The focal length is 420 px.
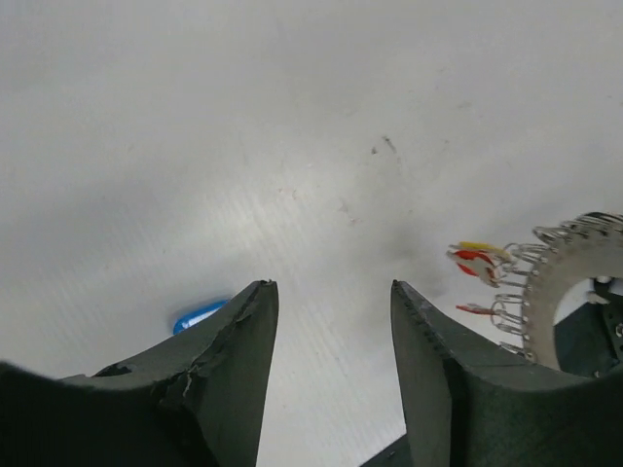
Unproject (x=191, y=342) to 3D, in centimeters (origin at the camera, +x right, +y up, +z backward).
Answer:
(-2.5, -2.3, -9.1)

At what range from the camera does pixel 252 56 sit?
1.086 ft

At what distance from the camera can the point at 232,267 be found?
1.076ft

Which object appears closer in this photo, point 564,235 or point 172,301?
point 564,235

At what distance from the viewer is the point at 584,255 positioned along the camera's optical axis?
0.673 feet

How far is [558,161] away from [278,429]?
36.4 centimetres

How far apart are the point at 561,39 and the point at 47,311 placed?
507mm

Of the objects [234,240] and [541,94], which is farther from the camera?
[541,94]

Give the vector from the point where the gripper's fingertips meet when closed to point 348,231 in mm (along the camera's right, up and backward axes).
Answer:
(23, 22, -203)

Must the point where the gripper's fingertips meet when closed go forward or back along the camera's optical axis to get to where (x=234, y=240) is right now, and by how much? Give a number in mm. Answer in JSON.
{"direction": "forward", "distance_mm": 179}

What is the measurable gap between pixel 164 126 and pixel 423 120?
0.215m

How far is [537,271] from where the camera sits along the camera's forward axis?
222mm

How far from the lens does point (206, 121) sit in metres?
0.323

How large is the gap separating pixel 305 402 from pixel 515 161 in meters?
0.293

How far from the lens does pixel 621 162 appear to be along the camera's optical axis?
1.411 feet

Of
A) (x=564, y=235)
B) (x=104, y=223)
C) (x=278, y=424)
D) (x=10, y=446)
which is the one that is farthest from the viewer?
(x=278, y=424)

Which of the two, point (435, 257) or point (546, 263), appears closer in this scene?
point (546, 263)

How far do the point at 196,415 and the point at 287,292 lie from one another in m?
0.269

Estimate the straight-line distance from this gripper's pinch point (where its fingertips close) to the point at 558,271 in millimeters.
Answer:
141

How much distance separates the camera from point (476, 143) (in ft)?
1.258

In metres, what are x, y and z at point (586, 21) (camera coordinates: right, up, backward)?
(0.281, 0.216, -0.412)

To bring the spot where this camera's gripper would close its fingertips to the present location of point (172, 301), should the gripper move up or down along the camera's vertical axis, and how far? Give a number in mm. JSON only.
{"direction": "down", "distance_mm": 30}

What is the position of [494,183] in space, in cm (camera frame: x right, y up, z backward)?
(17.3, 4.7, -39.0)

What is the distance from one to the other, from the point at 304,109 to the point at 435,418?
0.965 feet

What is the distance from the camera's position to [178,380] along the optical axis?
0.066m

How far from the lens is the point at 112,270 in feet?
1.006

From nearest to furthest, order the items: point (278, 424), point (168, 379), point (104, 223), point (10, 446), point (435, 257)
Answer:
1. point (10, 446)
2. point (168, 379)
3. point (104, 223)
4. point (278, 424)
5. point (435, 257)
